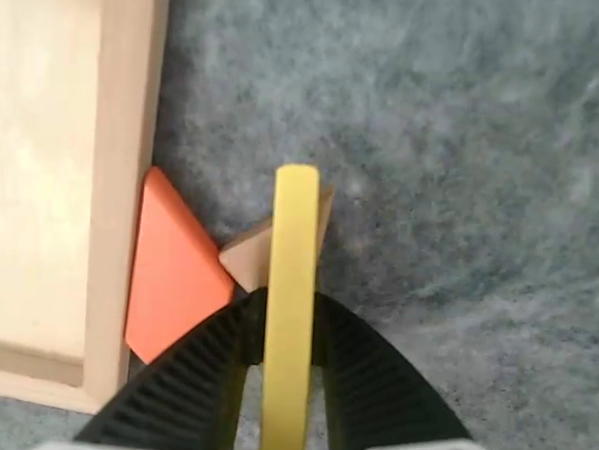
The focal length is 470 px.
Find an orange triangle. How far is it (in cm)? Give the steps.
Position in the image: (172, 264)
Edge pixels: (134, 263), (227, 272)
Apparent size = √((227 - 134)² + (272 - 263)²) = 93 px
Real size ≈ 2.3 cm
Distance = focal length × real size / apparent size = 470 × 2.3 / 93 = 11.6 cm
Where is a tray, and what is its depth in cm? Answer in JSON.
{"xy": [126, 139], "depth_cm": 10.2}
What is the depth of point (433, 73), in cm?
10.3
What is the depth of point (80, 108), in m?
0.103
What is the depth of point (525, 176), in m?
0.112
